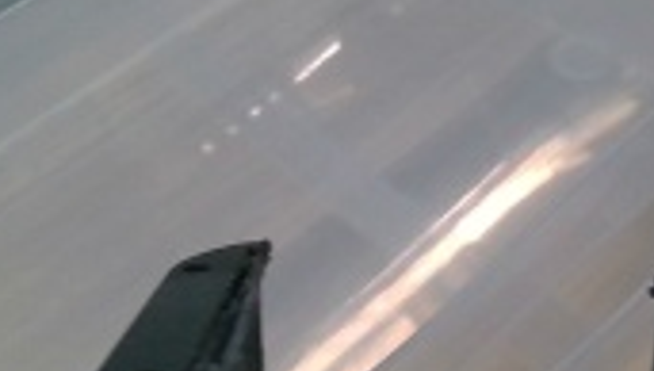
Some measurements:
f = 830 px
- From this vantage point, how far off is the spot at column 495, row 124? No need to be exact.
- 35 cm
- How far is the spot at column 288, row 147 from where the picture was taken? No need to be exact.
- 35 cm
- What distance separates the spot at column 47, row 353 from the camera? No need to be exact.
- 30 cm
